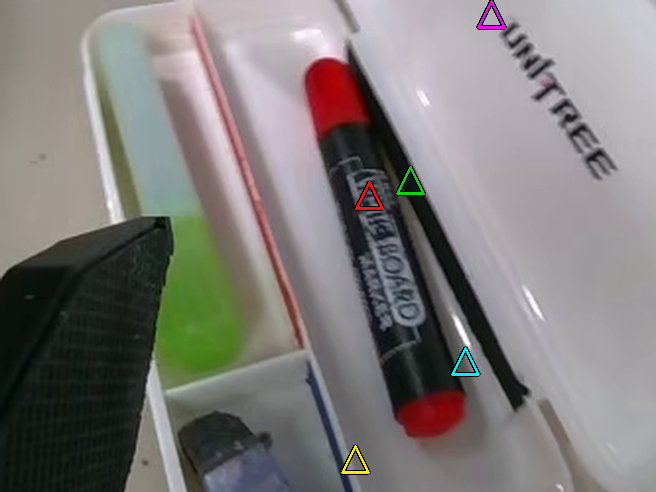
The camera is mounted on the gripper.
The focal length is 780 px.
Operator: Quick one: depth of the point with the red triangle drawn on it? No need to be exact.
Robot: Somewhere near 220 millimeters.
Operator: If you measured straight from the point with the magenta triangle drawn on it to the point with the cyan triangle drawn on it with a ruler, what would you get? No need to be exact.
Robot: Just about 93 millimeters.
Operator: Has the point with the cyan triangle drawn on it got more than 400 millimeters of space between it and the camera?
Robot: No
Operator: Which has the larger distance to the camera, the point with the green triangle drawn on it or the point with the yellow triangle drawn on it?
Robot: The point with the green triangle drawn on it is more distant.
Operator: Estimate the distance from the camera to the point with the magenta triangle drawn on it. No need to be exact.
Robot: The point with the magenta triangle drawn on it sits about 205 millimeters away.
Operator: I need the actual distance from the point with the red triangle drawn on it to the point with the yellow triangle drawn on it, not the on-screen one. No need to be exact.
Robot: That's roughly 71 millimeters.
